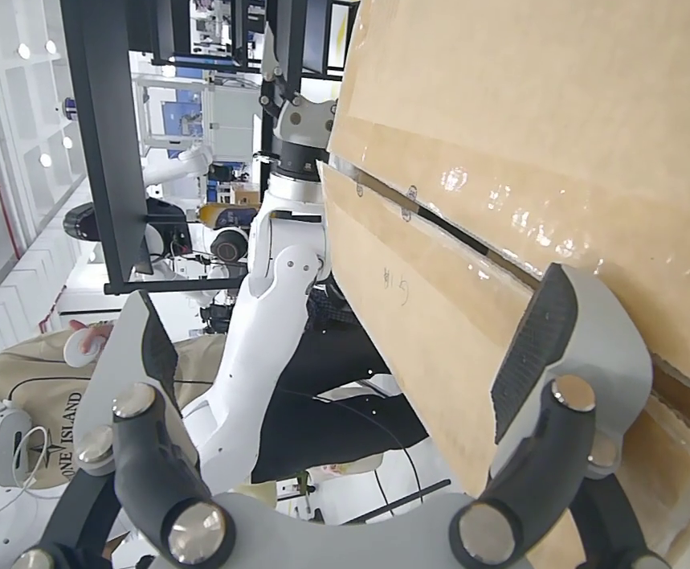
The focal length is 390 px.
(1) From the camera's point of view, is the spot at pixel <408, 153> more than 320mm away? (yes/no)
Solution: No.
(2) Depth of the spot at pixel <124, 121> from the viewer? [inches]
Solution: I'd estimate 31in.
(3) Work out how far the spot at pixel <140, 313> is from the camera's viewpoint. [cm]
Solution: That's 10cm.
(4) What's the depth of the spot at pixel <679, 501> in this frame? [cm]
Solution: Around 8cm.
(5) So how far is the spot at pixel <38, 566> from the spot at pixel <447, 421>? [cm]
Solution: I get 15cm.
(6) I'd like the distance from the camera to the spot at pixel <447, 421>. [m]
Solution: Its depth is about 0.18m.
